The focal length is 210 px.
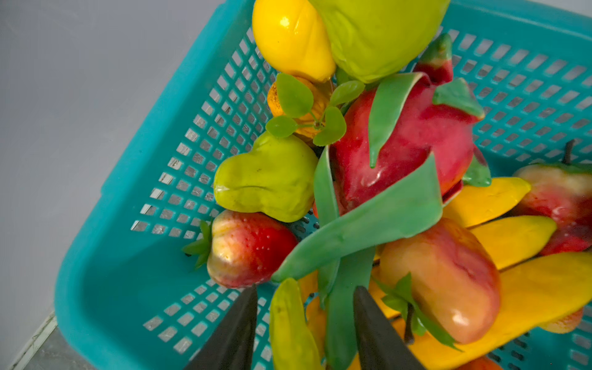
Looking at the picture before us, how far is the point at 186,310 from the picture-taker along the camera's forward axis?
0.132m

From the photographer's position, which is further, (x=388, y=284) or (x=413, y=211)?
(x=388, y=284)

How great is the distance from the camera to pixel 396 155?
109 mm

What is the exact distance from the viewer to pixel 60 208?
19.3 centimetres

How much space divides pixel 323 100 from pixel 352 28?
0.181ft

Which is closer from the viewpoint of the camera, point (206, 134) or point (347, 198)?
point (347, 198)

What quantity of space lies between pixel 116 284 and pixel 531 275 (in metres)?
0.253

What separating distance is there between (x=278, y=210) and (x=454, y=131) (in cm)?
12.0

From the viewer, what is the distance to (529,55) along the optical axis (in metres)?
0.130

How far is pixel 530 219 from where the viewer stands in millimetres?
146

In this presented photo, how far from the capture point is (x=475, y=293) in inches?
4.09

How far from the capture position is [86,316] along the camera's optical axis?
0.104 meters

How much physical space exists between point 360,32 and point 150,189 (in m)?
0.146

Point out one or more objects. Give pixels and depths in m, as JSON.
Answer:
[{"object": "dragon fruit", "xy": [416, 137], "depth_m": 0.110}]

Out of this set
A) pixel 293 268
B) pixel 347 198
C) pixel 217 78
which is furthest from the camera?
pixel 217 78

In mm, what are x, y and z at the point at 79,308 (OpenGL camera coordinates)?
(-112, -60, -105)

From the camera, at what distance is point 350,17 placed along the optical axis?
3.97 inches

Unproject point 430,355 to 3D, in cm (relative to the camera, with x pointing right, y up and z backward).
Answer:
(8.2, -10.2, -13.1)
